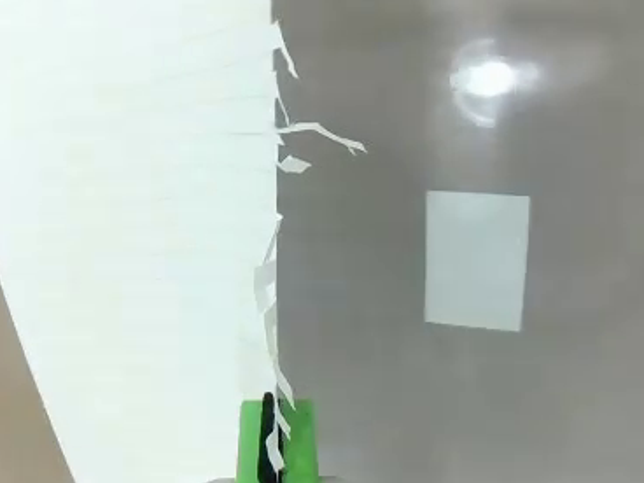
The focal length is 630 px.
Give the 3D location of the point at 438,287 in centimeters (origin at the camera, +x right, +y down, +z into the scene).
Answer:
(4.2, 1.6, 22.5)

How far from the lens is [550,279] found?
0.209m

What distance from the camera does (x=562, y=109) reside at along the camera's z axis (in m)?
0.189

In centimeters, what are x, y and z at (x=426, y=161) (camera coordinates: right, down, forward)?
(3.5, -2.7, 21.1)

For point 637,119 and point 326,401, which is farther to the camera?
point 326,401

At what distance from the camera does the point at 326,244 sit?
23.3 centimetres

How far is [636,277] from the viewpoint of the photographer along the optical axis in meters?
0.199

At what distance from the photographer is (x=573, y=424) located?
0.224 m

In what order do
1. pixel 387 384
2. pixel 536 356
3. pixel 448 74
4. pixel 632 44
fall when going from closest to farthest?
pixel 632 44 < pixel 448 74 < pixel 536 356 < pixel 387 384

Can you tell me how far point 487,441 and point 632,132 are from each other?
131 mm

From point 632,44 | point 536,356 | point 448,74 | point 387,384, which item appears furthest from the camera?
point 387,384

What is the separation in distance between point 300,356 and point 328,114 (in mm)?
99

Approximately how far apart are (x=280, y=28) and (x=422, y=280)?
0.333ft

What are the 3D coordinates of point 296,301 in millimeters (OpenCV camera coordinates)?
(-10, 23, 247)

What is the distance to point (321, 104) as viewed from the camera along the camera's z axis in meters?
0.215

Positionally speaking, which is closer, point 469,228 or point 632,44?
point 632,44

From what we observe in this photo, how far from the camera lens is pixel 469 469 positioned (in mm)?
247

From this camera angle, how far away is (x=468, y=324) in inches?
8.89

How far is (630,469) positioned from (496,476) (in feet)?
0.185

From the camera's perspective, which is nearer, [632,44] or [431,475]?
[632,44]

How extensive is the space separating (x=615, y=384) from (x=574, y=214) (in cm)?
6.7

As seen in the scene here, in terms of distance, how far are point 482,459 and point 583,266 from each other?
9.2 cm

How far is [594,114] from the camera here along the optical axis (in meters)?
0.186
